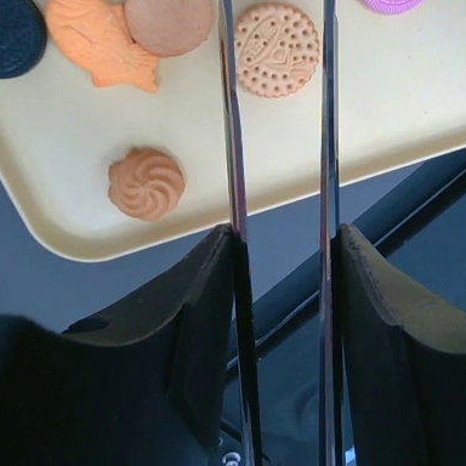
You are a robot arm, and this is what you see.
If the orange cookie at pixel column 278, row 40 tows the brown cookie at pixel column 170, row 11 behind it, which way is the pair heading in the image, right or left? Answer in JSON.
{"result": "right"}
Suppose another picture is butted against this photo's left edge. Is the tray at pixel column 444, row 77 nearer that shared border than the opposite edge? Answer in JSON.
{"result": "no"}
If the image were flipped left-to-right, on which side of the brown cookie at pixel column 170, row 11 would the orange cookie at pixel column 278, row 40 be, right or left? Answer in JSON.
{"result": "left"}
